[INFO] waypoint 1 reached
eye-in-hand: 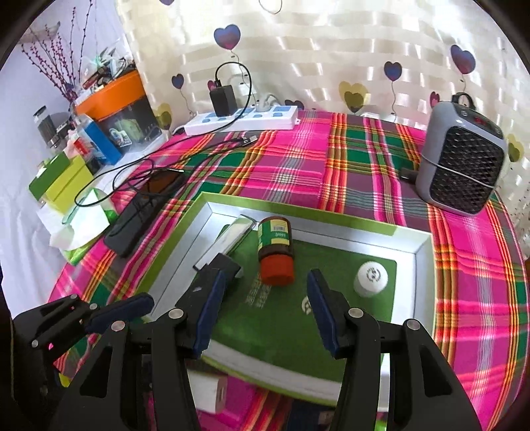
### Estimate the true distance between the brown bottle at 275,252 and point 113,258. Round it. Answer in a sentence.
It's about 23 centimeters.

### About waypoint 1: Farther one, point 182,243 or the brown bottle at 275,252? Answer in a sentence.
Point 182,243 is the farther one.

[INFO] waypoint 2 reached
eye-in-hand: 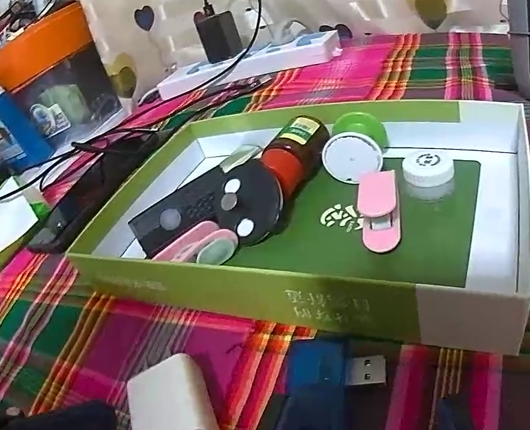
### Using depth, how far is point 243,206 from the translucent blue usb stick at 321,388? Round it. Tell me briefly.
Roughly 12 centimeters in a straight line.

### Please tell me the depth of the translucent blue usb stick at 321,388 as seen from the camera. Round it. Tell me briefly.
Maybe 13 centimeters.

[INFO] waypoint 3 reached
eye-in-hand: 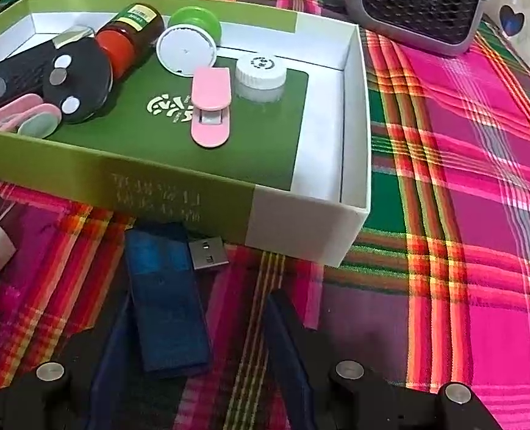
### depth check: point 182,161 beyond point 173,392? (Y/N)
Y

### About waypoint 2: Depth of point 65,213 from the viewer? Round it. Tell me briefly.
Looks like 35 centimeters.

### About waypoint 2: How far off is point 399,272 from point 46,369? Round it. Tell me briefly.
21 centimeters or so.

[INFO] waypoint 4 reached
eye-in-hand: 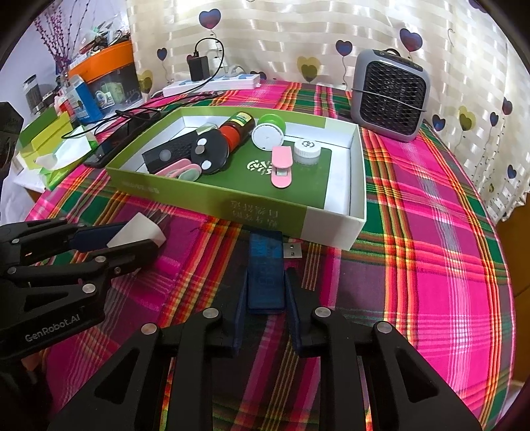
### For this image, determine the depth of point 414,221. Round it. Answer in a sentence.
That's 15 centimeters.

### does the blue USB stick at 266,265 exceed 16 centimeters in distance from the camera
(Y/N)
N

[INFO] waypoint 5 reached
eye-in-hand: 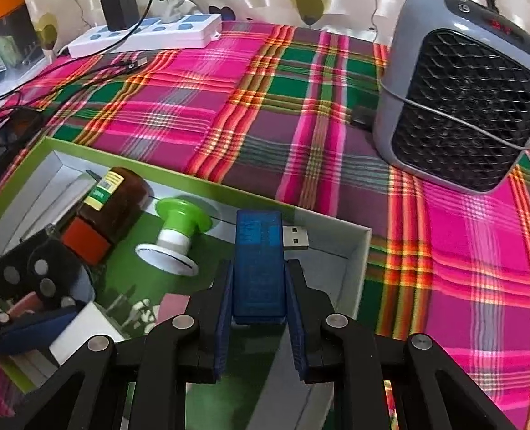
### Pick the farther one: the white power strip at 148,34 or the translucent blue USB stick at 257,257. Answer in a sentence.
The white power strip is farther.

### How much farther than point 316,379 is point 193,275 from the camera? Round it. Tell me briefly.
Looks like 8 centimeters.

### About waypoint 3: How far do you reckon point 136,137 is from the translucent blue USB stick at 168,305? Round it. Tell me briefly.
Around 9 centimeters.

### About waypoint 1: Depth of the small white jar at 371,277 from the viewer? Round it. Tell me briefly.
Somewhere near 14 centimeters.

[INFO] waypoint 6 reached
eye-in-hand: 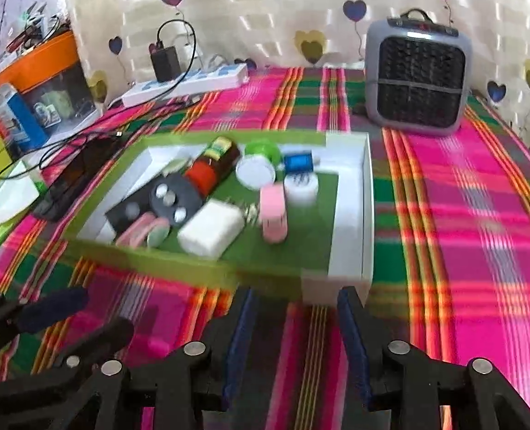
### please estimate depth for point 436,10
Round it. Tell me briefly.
Somewhere near 34 centimeters.

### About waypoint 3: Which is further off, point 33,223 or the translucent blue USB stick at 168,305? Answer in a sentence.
It's point 33,223.

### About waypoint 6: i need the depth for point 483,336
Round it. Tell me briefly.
Maybe 12 centimeters.

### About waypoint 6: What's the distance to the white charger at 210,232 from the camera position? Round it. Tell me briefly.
About 19 centimeters from the camera.

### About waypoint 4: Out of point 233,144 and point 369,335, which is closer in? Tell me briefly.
Point 369,335.

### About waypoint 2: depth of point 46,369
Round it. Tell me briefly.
Estimated at 21 centimeters.

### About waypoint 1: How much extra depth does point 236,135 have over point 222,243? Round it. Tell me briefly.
by 17 centimeters

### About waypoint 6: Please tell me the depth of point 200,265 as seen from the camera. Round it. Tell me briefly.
Somewhere near 16 centimeters.

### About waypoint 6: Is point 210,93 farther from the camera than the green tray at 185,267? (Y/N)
Y

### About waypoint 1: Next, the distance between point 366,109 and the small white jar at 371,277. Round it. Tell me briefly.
Close to 38 centimeters.

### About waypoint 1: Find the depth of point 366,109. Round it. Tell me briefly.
About 35 centimeters.

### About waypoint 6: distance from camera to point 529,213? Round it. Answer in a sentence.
Point 529,213 sits about 18 centimeters away.

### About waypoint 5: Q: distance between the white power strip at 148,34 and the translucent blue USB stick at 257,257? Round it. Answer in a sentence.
They're about 34 centimeters apart.

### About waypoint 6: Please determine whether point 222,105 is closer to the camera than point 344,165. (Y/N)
N

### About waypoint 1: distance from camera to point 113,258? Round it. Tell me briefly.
Roughly 23 centimeters.

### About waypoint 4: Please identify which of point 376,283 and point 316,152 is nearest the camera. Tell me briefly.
Point 376,283, by the look of it.

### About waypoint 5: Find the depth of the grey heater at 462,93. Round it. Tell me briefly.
12 centimeters or so.

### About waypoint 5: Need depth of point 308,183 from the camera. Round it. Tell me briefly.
Somewhere near 18 centimeters.

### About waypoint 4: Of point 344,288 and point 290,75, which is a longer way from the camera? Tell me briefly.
Point 290,75, I'd say.

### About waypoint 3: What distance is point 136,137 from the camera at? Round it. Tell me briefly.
Roughly 17 centimeters from the viewpoint.

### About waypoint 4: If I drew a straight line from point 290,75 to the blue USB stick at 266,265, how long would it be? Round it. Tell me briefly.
approx 52 centimeters

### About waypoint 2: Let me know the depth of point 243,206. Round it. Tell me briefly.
About 22 centimeters.

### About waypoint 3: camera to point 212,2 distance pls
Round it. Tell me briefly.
Estimated at 20 centimeters.

